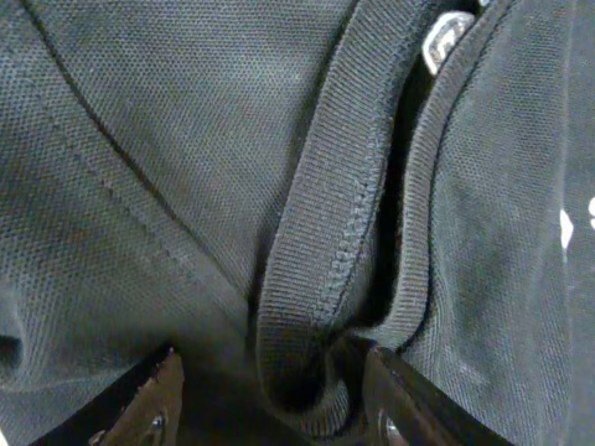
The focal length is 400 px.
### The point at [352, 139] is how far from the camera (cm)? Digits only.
9.3

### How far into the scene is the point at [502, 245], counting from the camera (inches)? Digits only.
4.3

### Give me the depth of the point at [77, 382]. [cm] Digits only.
8.6

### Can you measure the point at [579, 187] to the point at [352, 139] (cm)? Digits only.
9.2

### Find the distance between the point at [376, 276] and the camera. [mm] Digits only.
102

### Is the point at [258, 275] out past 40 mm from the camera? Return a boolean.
true

